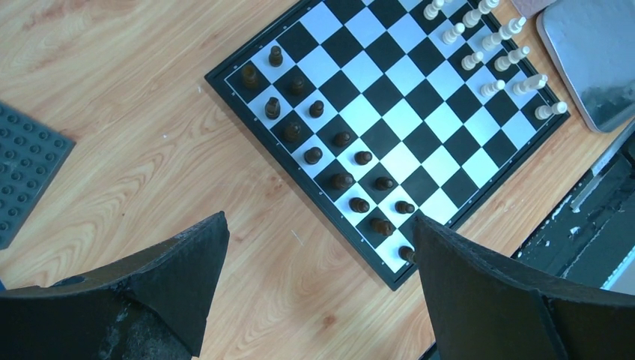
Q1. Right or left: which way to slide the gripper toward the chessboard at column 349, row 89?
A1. right

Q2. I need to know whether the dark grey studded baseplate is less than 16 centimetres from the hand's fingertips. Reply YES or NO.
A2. NO

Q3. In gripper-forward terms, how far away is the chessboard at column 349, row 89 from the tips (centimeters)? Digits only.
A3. 23.1

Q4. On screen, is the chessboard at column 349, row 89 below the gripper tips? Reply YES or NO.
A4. NO

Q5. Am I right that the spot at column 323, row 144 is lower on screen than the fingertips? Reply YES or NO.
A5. NO

